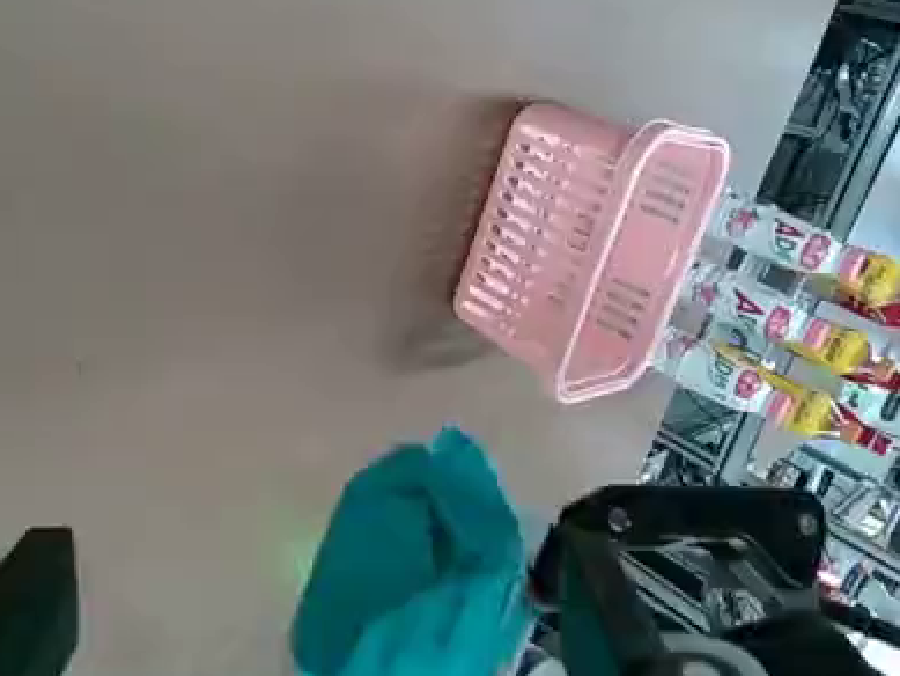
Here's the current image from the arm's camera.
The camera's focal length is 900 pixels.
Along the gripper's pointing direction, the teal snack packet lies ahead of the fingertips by 4.1 cm.
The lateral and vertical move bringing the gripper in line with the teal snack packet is 1.7 cm to the right and 3.0 cm down.
